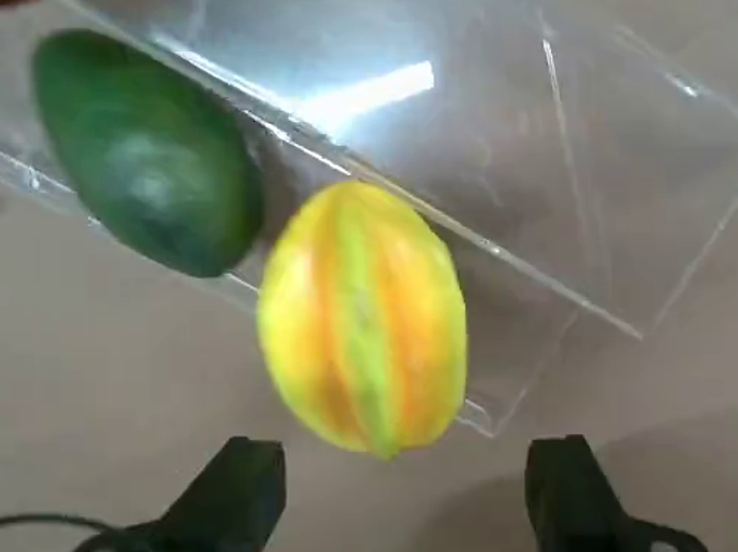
**Question:** I'm about to grab the green fruit at column 152, row 153. How wide is it?
**Answer:** About 0.054 m.

**Question:** how long is the thing, the green fruit at column 152, row 153
**Answer:** It's about 0.095 m long.

